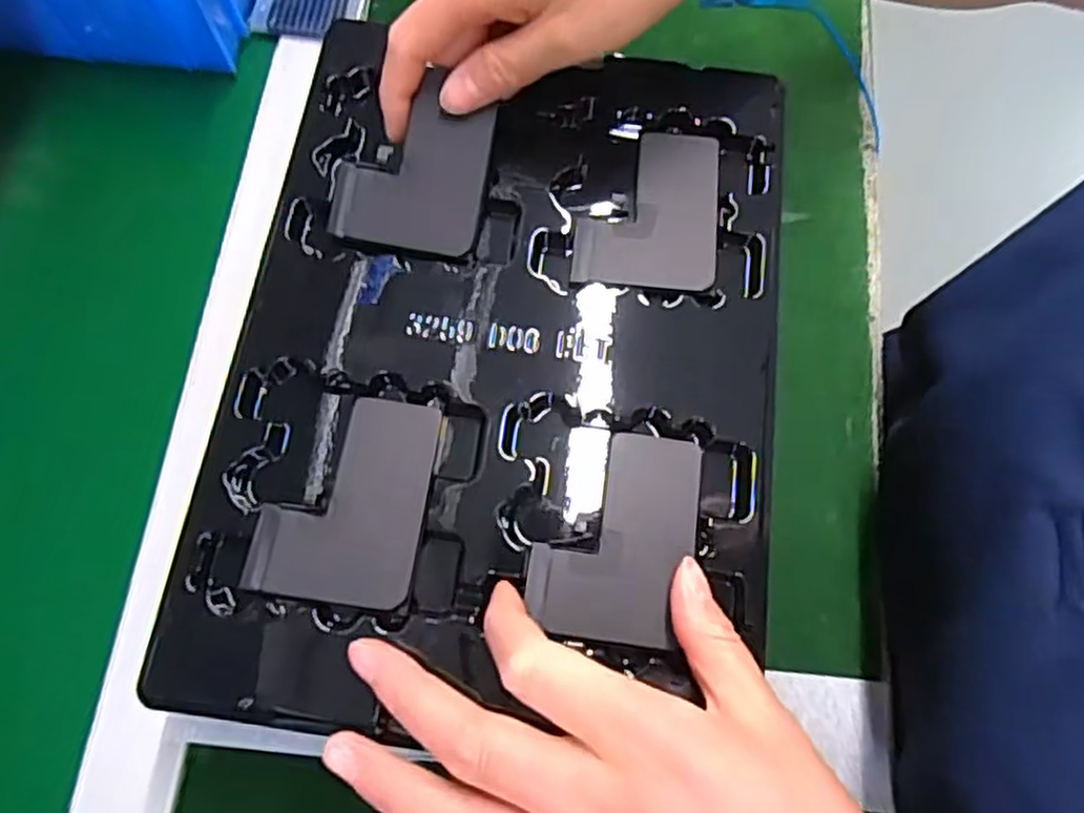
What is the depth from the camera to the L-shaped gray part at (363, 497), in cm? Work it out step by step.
Edge pixels: (367, 398), (320, 605)
Actual span across the view ~ 8.0 cm
Apparent span = sqrt((367 - 320)**2 + (605 - 398)**2) = 212 px
Focal length ~ 780 px
Depth = focal length * actual span / apparent span = 780 * 8.0 / 212 = 29.4 cm
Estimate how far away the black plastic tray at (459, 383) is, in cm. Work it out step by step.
Edge pixels: (373, 23), (373, 738)
Actual span across the view ~ 28.7 cm
Apparent span = 738 - 23 = 715 px
Depth = focal length * actual span / apparent span = 780 * 28.7 / 715 = 31.3 cm
